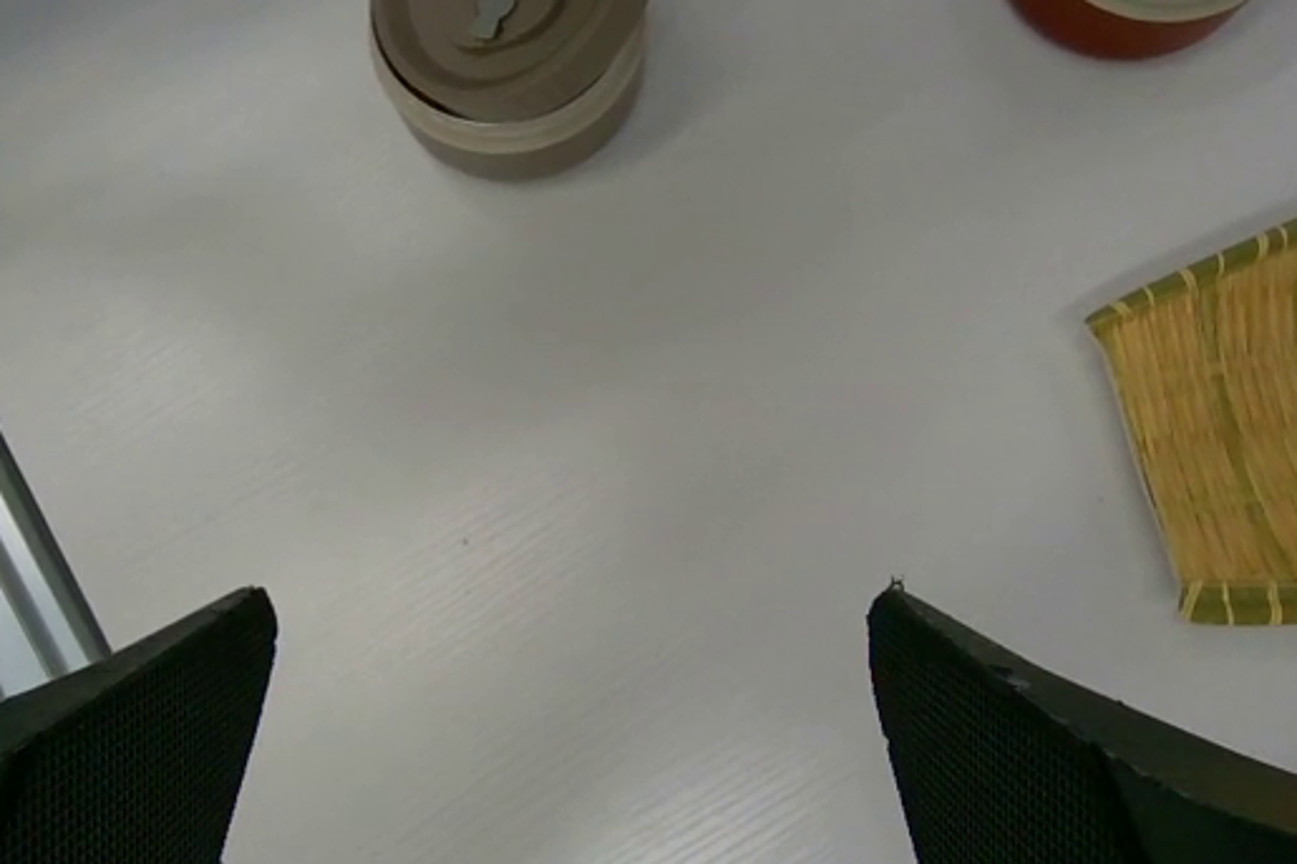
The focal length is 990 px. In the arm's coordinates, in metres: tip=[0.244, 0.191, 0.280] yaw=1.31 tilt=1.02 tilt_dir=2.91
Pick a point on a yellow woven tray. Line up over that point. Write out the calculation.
Yellow woven tray: at (1252, 361)
Going straight down, the gripper lands at: (595, 616)
Error right in the picture ≈ 0.265 m
Error up in the picture ≈ 0.103 m
Picture right, in the arm's axes = (cos(yaw), sin(yaw)) = (cos(1.31), sin(1.31)) = (0.258, 0.966)
Picture up, in the arm's axes = (-sin(yaw), cos(yaw)) = (-0.966, 0.258)
Move = error right × picture right + error up × picture up = 0.265 × (0.258, 0.966) + 0.103 × (-0.966, 0.258) = (-0.031, 0.283) m
Target = tip + move = (0.244, 0.191) + (-0.031, 0.283) = (0.213, 0.474) m
Length of the move = √((-0.031)² + 0.283²) = 0.285 m
Lined up before moving (within 0.02 m)? 0.285 ≥ 0.02, so no
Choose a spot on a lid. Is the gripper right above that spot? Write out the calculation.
Lid: at (502, 23)
Going straight down, the gripper lands at: (595, 616)
Error right in the picture ≈ -0.034 m
Error up in the picture ≈ 0.216 m
Picture right, in the arm's axes = (cos(yaw), sin(yaw)) = (cos(1.31), sin(1.31)) = (0.258, 0.966)
Picture up, in the arm's axes = (-sin(yaw), cos(yaw)) = (-0.966, 0.258)
Move = error right × picture right + error up × picture up = -0.034 × (0.258, 0.966) + 0.216 × (-0.966, 0.258) = (-0.217, 0.023) m
Target = tip + move = (0.244, 0.191) + (-0.217, 0.023) = (0.027, 0.214) m
Length of the move = √((-0.217)² + 0.023²) = 0.218 m
Lined up (within 0.02 m)? 0.218 ≥ 0.02, so no
